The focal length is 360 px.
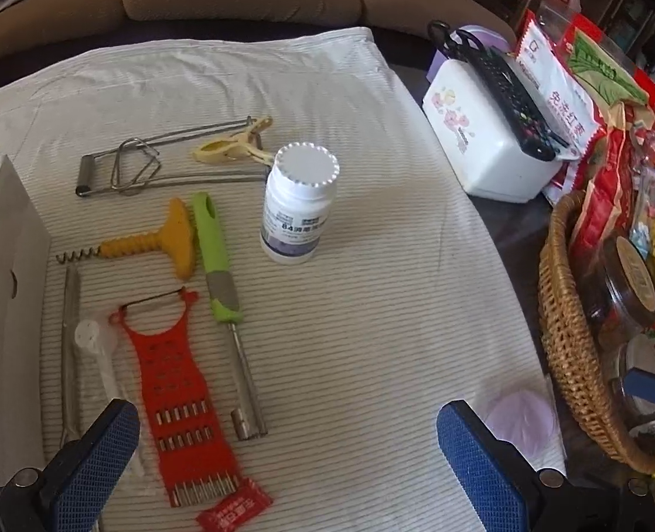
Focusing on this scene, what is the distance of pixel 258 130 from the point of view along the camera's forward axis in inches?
13.32

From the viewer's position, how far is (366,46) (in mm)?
475

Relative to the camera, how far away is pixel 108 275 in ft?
0.81

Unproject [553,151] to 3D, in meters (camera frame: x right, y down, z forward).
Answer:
(0.227, -0.117, 0.296)

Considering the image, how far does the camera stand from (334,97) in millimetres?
431

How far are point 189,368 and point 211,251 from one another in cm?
8.9

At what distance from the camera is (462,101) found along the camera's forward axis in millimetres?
362

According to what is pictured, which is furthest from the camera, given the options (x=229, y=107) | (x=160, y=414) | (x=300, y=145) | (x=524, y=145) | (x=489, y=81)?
(x=229, y=107)

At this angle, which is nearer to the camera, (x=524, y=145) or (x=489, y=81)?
(x=524, y=145)

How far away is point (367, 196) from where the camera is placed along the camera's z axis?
0.35 meters

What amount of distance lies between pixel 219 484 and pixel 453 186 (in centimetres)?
36.7

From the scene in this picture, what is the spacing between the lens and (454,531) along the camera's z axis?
8.33 inches

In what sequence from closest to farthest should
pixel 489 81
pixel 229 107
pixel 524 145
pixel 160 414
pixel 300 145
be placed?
pixel 160 414
pixel 300 145
pixel 524 145
pixel 489 81
pixel 229 107

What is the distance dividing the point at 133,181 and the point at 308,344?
212 millimetres

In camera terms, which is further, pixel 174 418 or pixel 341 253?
pixel 341 253

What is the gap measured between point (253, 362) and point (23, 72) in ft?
3.60

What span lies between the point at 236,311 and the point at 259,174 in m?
0.15

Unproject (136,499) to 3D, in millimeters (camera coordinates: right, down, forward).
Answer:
(-122, 152, 175)

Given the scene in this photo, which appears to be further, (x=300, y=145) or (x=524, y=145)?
(x=524, y=145)

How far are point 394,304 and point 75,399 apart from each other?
260 mm

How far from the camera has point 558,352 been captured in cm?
28.1

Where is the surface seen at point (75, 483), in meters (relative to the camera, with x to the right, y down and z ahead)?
(-0.059, 0.051, 0.058)

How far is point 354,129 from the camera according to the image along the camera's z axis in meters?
0.40
